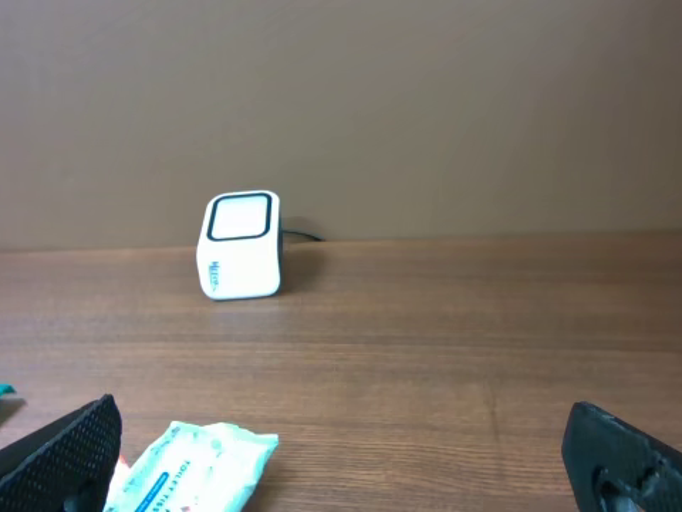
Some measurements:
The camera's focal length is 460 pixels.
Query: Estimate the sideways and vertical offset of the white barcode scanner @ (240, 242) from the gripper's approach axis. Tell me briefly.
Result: Move 11.5 centimeters to the left and 12.8 centimeters down.
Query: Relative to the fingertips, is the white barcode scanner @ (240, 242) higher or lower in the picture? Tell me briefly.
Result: In the picture, the white barcode scanner @ (240, 242) appears higher than the fingertips.
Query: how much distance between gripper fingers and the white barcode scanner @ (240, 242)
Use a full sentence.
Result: The gap from the gripper tips to the white barcode scanner @ (240, 242) is around 43.1 centimeters.
